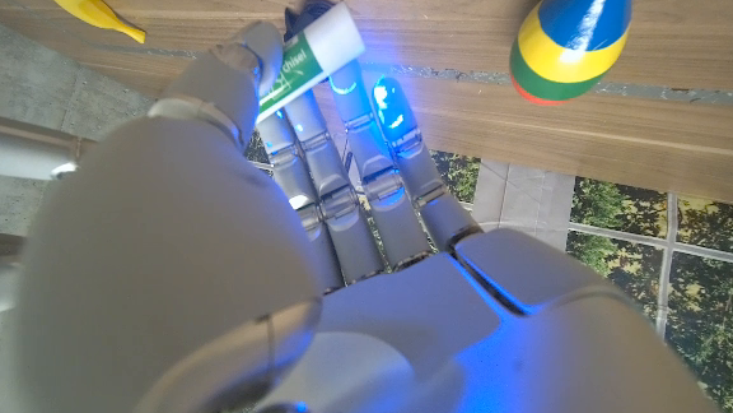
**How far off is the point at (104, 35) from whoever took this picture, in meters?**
Depth: 0.456 m.

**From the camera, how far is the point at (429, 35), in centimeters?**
Around 24.4 cm.

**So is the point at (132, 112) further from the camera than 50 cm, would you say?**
yes

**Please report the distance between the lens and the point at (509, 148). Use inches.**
It's about 17.1 in away.

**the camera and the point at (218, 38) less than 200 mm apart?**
no

